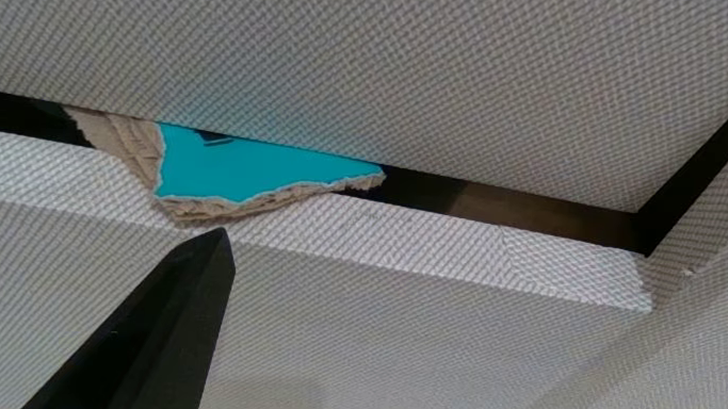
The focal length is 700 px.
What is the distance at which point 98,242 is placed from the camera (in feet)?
0.493

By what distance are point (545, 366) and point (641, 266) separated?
0.130 ft

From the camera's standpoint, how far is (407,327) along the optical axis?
6.59 inches

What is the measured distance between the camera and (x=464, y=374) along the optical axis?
185mm

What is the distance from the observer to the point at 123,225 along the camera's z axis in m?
0.146

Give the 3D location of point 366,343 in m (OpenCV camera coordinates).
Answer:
(0.000, 0.036, 0.177)

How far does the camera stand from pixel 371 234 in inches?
5.95

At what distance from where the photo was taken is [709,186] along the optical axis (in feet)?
0.444

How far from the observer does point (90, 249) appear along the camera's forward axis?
152 millimetres

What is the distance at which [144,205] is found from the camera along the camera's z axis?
0.148 meters

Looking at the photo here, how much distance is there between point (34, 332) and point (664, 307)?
0.493 feet

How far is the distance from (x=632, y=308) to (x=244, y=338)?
9.7 cm

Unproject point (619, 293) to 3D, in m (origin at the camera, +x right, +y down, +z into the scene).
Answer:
(0.057, 0.020, 0.150)

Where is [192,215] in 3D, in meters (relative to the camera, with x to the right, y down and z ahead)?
(-0.034, 0.003, 0.145)

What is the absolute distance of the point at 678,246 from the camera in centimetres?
14.2
